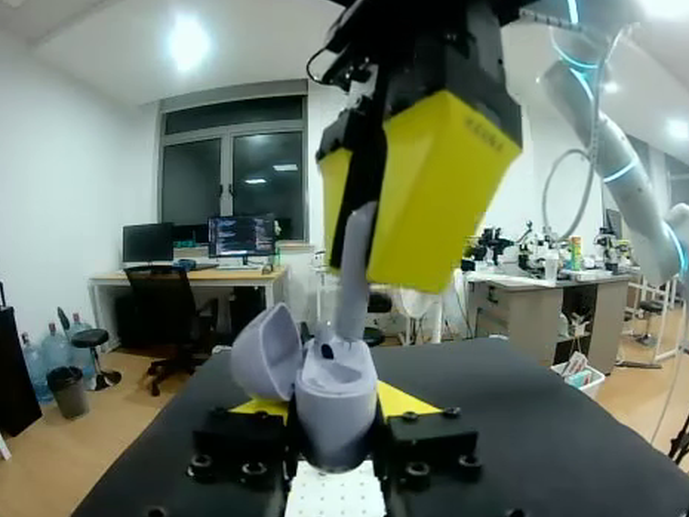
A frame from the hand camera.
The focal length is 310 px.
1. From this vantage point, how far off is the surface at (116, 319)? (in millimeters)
It's roughly 2361 millimeters from the lens.
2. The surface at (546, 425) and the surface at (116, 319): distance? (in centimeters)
Just about 321.5 centimeters.
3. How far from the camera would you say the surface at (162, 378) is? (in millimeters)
It's 1789 millimeters away.
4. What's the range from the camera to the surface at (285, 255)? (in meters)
Estimated at 2.777 meters.
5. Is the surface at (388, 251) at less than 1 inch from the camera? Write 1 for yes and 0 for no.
0
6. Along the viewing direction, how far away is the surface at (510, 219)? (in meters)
It's about 2.641 meters away.
